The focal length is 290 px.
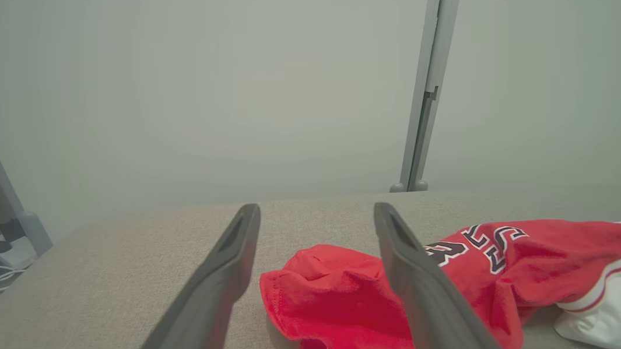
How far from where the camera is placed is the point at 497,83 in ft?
2.375

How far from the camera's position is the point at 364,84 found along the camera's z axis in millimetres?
689

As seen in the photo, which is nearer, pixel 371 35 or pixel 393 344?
pixel 393 344

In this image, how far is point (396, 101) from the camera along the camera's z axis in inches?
28.15

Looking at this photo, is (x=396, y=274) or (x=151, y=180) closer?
(x=396, y=274)

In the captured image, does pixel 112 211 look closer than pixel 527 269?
No

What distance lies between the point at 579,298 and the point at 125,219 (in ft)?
1.875

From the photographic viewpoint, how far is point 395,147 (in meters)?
0.768

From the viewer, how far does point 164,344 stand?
5.5 cm

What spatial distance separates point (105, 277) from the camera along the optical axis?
1.053 feet

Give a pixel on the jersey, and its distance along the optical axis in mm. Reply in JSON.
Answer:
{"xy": [333, 300], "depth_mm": 225}

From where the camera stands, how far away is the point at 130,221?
1.474 ft

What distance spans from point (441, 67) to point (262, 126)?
1.505 ft

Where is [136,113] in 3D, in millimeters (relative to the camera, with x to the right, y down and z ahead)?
(-385, -135, 650)

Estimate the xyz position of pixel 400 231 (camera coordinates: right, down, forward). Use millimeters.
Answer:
(29, 18, 88)

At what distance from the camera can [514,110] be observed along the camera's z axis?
2.493ft

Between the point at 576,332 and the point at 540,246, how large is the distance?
0.078m

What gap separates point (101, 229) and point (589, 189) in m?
0.859
